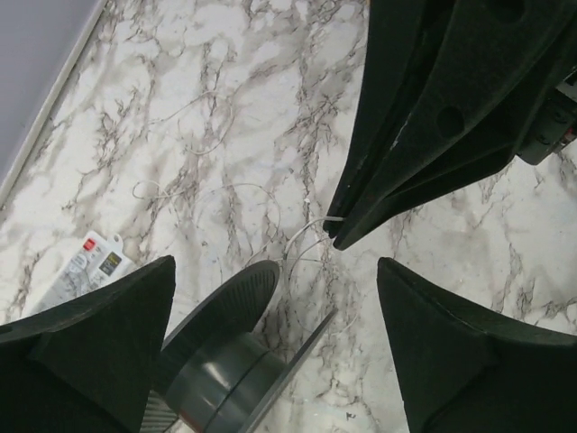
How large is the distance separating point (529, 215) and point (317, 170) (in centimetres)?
24.4

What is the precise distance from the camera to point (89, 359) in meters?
0.085

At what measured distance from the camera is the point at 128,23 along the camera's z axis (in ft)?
1.800

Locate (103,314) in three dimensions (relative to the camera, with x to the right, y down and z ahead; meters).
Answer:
(-0.049, 0.024, 0.090)

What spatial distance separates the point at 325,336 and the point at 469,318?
0.313 meters

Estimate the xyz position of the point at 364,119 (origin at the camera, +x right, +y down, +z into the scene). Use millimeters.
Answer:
(25, -35, 122)

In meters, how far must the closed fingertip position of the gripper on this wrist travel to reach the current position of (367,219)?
0.043

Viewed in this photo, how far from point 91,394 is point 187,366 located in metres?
0.177

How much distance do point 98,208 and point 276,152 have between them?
0.798ft

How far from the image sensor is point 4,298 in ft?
1.435

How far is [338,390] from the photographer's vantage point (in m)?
0.362

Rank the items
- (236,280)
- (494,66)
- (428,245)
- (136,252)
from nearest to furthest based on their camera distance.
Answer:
1. (494,66)
2. (236,280)
3. (428,245)
4. (136,252)

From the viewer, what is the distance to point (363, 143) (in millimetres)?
126

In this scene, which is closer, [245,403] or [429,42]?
[429,42]

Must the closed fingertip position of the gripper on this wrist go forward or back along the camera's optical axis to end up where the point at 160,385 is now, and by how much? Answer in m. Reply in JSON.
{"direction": "forward", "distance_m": 0.084}

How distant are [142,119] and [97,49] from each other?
16.3 centimetres

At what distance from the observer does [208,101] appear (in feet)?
1.592

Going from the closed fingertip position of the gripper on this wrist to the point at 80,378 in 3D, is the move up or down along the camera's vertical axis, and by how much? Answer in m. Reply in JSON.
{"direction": "down", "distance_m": 0.018}

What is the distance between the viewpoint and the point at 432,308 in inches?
3.56

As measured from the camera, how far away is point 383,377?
36.0cm

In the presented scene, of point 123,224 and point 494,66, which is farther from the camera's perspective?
point 123,224

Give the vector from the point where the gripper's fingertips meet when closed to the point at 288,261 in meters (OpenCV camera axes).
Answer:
(0.003, 0.027, 0.258)

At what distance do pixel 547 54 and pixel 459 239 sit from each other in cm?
33.9

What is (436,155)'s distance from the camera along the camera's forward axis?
0.108 meters

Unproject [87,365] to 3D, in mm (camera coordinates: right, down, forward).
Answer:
(-49, 35, 83)

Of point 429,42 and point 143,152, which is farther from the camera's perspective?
point 143,152

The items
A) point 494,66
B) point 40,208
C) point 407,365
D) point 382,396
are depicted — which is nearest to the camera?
point 494,66
